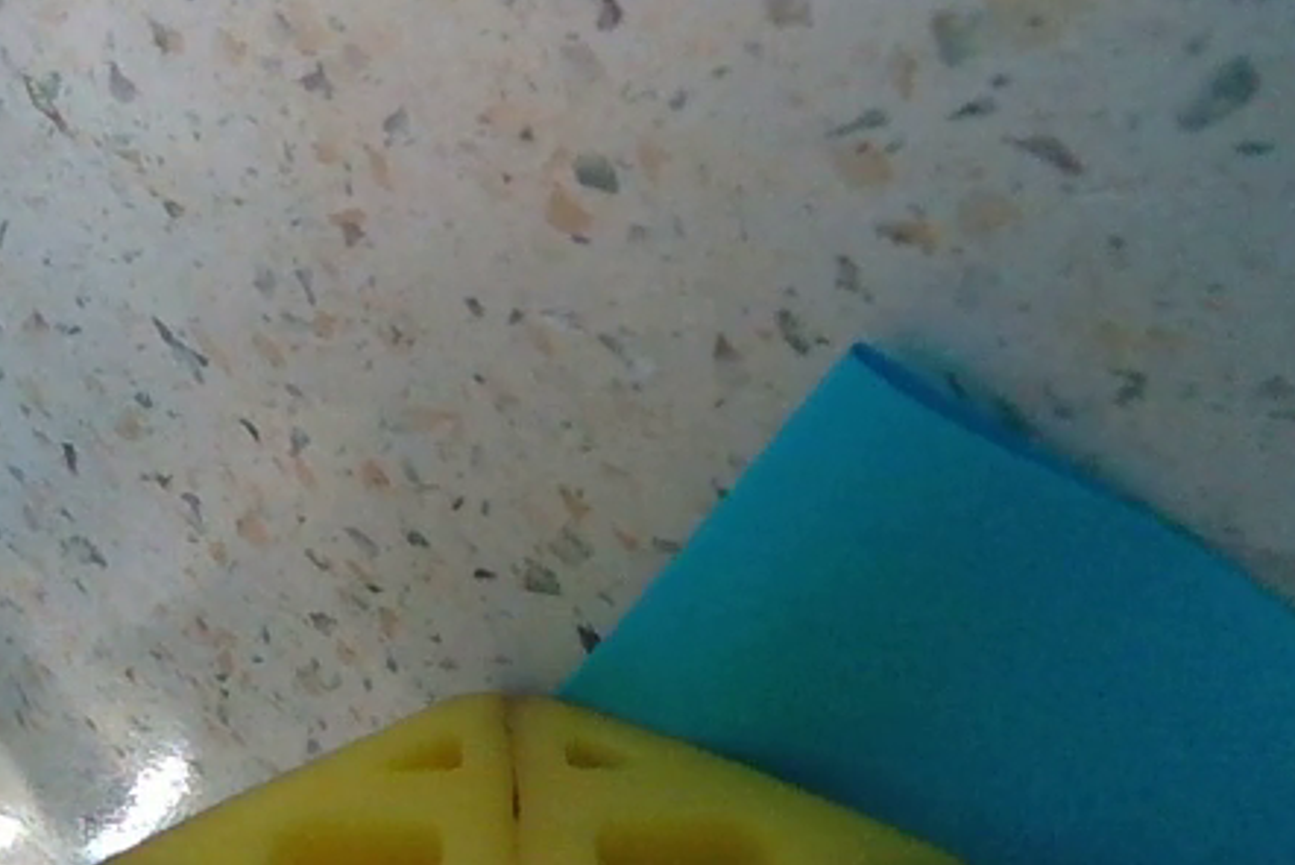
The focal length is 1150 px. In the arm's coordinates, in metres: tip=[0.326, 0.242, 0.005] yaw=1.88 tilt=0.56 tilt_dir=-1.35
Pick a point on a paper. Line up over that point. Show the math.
Paper: at (1029, 696)
Where the gripper would land: (522, 751)
Error right in the image ≈ 0.036 m
Error up in the image ≈ 0.023 m
Image right, in the arm's axes = (cos(yaw), sin(yaw)) = (cos(1.88), sin(1.88)) = (-0.304, 0.953)
Image up, in the arm's axes = (-sin(yaw), cos(yaw)) = (-0.953, -0.304)
Move = error right × image right + error up × image up = 0.036 × (-0.304, 0.953) + 0.023 × (-0.953, -0.304) = (-0.033, 0.027) m
Goal = tip + move = (0.326, 0.242) + (-0.033, 0.027) = (0.293, 0.269) m
Length of the move = √((-0.033)² + 0.027²) = 0.043 m
Lined up before moving (within 0.02 m)? 0.043 ≥ 0.02, so no
